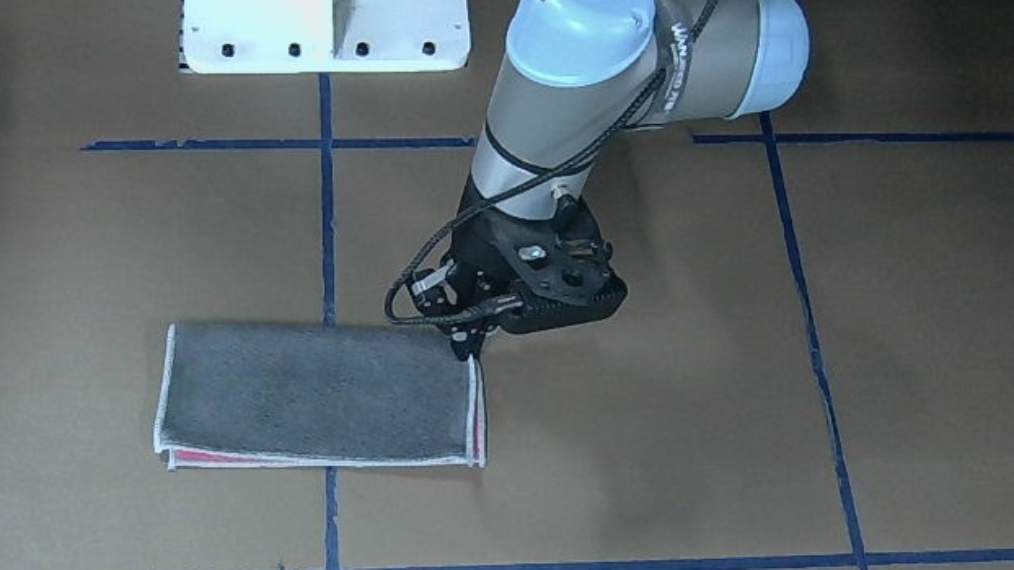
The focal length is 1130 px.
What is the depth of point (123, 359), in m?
0.90
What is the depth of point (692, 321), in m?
0.93
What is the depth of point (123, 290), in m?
0.93
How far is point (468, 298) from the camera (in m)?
0.83
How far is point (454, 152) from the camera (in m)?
1.00
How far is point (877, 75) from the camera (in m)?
1.06
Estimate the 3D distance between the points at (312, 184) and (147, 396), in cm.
24.0
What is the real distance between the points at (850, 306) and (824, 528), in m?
0.21
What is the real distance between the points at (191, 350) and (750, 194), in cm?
50.7
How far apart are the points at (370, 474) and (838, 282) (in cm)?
43.9
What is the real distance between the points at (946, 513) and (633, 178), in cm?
38.5
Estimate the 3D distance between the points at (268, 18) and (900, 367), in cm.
63.3
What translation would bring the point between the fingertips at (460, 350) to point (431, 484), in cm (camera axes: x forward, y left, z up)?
-3.7, 2.4, -10.6
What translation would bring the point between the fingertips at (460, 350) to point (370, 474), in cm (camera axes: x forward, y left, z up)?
-3.6, 7.1, -9.9
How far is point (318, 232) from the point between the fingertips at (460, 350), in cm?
16.8
